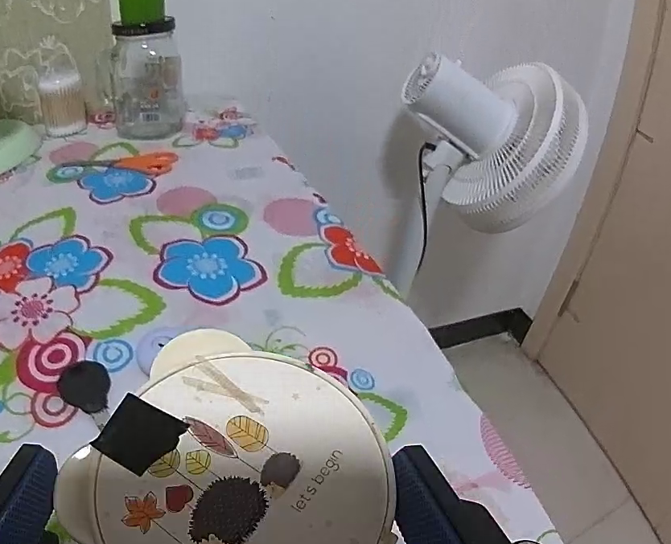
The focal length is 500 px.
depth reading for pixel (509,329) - 143.9 centimeters
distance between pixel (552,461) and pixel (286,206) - 105.6 centimeters
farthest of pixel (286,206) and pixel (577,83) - pixel (577,83)
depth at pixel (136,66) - 48.0 centimeters
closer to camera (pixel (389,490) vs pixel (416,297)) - pixel (389,490)
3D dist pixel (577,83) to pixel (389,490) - 111.0 centimeters
